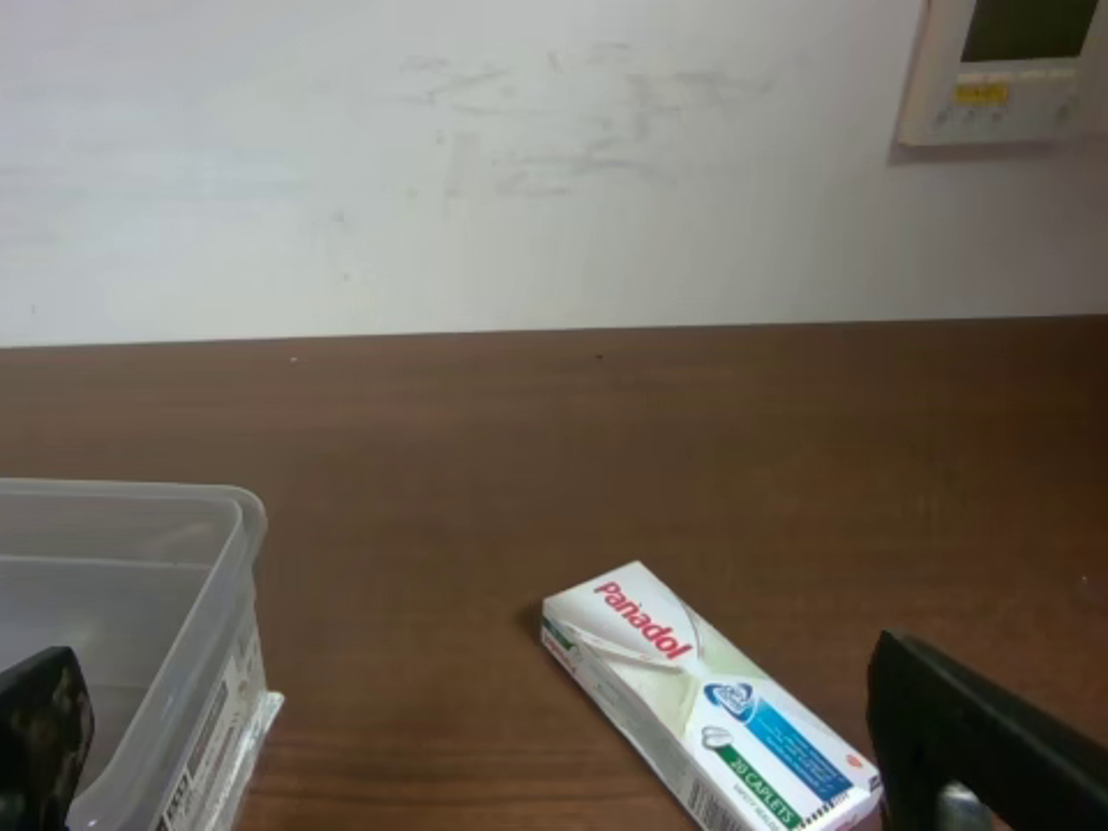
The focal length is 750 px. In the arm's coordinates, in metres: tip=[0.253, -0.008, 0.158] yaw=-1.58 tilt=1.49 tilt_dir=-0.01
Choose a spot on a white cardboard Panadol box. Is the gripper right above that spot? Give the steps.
White cardboard Panadol box: at (755, 765)
Where the gripper would land: below the picture
Offset right in the picture ≈ 0.092 m
Offset up in the picture ≈ 0.087 m
Picture right, in the arm's axes = (cos(yaw), sin(yaw)) = (cos(-1.58), sin(-1.58)) = (-0.009, -1.000)
Picture up, in the arm's axes = (-sin(yaw), cos(yaw)) = (1.000, -0.009)
Move = offset right × picture right + offset up × picture up = 0.092 × (-0.009, -1.000) + 0.087 × (1.000, -0.009) = (0.086, -0.093) m
Goal = tip + move = (0.253, -0.008) + (0.086, -0.093) = (0.339, -0.101) m
Distance to move = √(0.086² + (-0.093)²) = 0.127 m
Lined up (within 0.02 m)? 0.127 ≥ 0.02, so no
